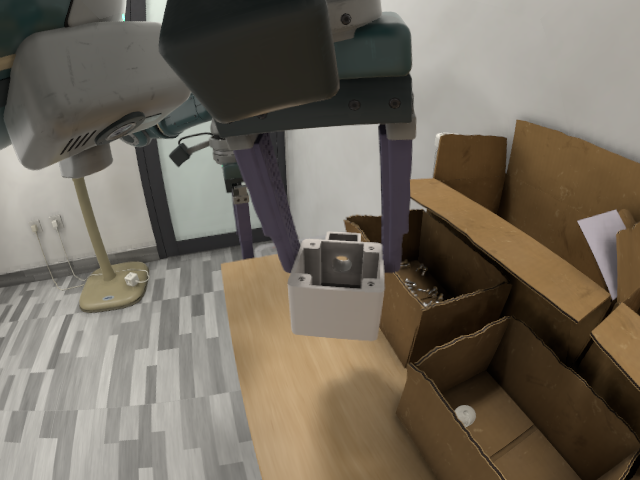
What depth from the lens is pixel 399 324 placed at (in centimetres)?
27.2

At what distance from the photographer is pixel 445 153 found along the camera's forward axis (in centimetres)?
36.3

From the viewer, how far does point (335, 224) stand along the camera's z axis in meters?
1.188

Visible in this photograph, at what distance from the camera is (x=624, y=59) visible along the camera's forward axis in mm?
198

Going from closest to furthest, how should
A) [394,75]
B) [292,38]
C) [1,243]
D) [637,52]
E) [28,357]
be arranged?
[292,38] < [394,75] < [637,52] < [28,357] < [1,243]

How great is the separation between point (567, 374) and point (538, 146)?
0.295m

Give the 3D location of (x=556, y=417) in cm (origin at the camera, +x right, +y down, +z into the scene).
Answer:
(18.2, 13.7, 17.8)

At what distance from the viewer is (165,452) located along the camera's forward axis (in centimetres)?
80.2

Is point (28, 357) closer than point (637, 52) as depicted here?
No

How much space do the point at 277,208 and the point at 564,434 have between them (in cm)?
26.8

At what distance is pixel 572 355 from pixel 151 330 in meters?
1.475

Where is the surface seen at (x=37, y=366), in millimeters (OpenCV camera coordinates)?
(-1265, 567, 994)

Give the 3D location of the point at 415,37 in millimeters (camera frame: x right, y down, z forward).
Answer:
(188, -399, 539)

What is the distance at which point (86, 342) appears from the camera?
1169 mm

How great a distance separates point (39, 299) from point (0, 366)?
529mm

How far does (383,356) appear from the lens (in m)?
0.284

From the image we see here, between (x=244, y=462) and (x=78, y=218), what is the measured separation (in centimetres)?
154.2

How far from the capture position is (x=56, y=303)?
1371mm

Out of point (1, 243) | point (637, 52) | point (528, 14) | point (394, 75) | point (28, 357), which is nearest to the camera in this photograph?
point (394, 75)

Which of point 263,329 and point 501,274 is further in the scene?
point 263,329

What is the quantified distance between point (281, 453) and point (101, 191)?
177.0cm

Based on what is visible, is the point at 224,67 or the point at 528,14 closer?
the point at 224,67

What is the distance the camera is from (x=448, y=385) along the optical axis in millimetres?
238
